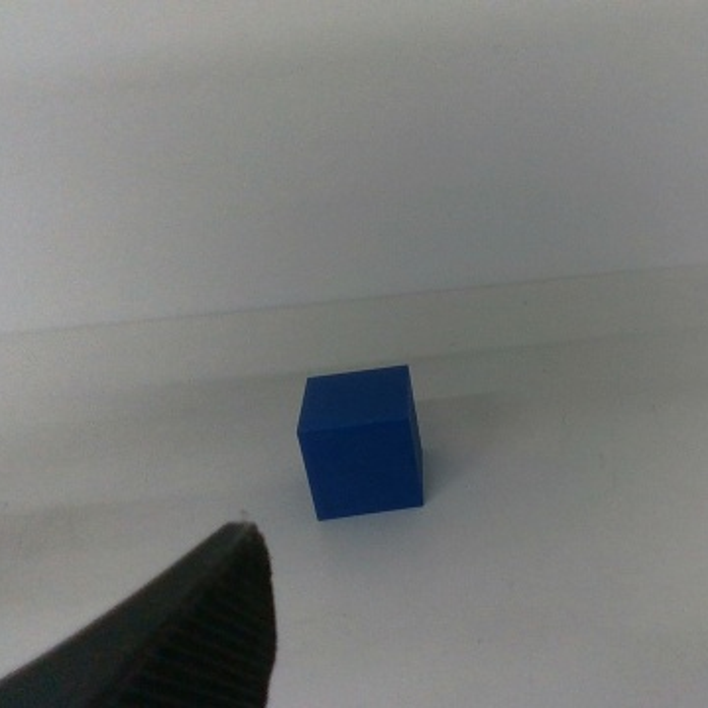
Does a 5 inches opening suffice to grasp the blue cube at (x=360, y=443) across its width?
yep
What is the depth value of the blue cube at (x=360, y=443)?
roughly 396 millimeters
